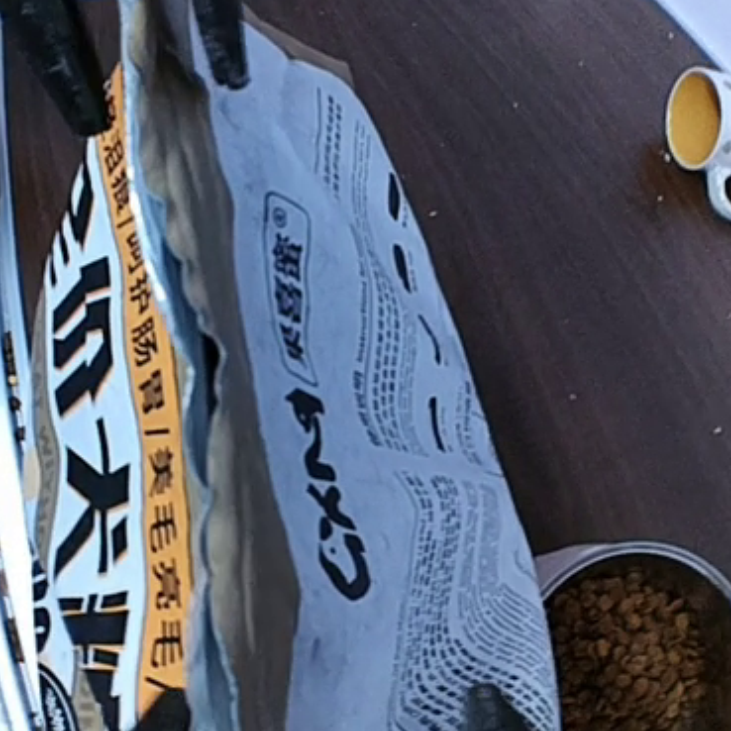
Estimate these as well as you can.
### If the gripper moves 20 cm in the direction it points, is it still short of the pet food located at (648,672), or not?
nope

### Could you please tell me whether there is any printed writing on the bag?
Yes, the bag has printed writing on it.

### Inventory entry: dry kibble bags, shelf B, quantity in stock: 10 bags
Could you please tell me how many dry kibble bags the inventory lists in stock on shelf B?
The inventory lists 10 bags in stock.

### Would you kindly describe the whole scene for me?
A large printed bag with Chinese writing stands in the middle of a dark wooden surface, with black gripper fingers at its top edge. A metal bowl of brown kibble is at the lower right, and a mug with a yellow-orange inside is at the upper right. Small crumbs are scattered over the surface.

### How far should you strafe to line up with the pet food located at (648,672) (centimetres)?
right 15.6

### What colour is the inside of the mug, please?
Yellow-orange

